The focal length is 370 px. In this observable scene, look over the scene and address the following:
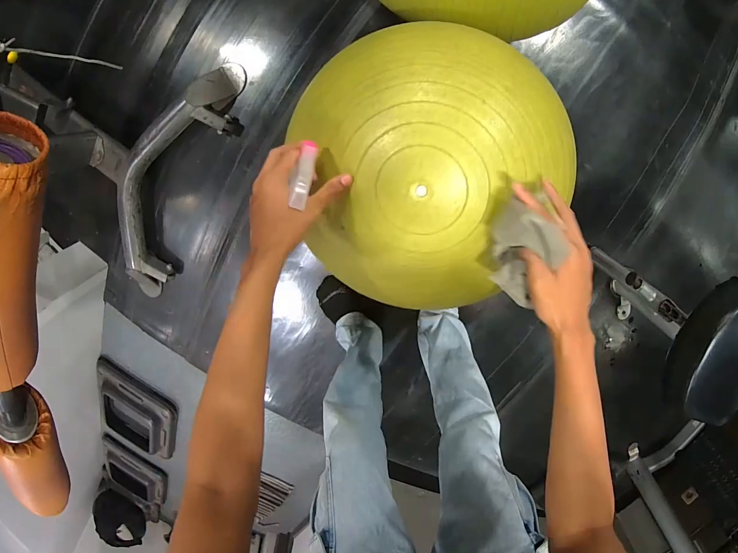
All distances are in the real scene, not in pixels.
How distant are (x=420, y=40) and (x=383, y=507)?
2.099ft

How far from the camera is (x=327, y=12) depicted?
0.686 m

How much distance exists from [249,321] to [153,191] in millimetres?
802

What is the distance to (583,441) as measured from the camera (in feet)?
0.917

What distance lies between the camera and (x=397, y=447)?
115.0cm

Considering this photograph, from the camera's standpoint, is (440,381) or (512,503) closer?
(512,503)

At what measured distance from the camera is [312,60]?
743 mm

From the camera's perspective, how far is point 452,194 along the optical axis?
380mm

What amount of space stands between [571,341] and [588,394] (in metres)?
0.060

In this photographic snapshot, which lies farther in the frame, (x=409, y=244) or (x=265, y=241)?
(x=409, y=244)

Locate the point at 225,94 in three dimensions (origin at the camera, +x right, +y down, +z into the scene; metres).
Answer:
(-0.359, -0.424, 0.750)

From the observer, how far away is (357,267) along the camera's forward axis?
0.490m

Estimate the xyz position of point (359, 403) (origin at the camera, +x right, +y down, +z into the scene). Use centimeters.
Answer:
(-2.3, 23.5, 64.6)

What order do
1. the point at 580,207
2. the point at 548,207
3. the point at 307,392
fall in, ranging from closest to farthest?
the point at 548,207
the point at 580,207
the point at 307,392

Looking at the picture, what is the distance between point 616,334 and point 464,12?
1040 millimetres

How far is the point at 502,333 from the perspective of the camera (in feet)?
3.275

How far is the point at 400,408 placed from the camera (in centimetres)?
111.1

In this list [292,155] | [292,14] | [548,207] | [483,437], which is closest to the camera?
[548,207]

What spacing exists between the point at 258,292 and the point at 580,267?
12.36 inches

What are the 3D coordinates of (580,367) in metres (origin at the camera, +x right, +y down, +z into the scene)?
(0.204, 0.094, 0.307)

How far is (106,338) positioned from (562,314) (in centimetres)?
142.1

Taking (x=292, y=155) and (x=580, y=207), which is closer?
(x=292, y=155)

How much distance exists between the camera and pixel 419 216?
0.395 meters
